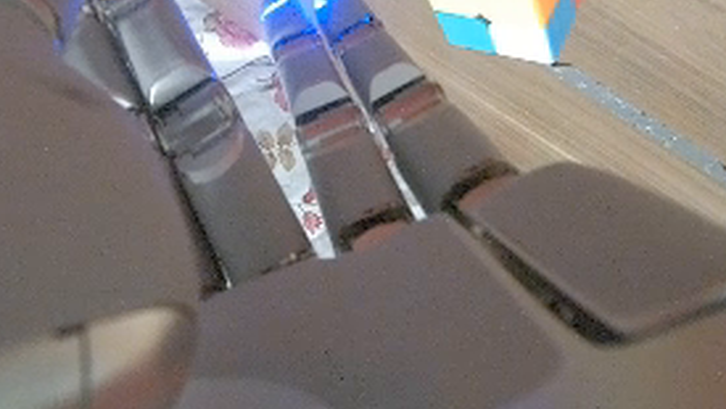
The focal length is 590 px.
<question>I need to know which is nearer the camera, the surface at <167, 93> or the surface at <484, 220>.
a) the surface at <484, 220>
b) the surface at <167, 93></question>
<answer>a) the surface at <484, 220></answer>
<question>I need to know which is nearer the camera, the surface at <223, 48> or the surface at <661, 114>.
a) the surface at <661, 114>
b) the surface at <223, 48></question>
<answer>a) the surface at <661, 114></answer>
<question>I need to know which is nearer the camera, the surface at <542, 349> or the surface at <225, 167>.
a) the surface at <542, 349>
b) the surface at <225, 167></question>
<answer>a) the surface at <542, 349></answer>
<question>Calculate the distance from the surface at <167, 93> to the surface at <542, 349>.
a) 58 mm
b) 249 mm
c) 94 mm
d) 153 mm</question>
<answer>c) 94 mm</answer>
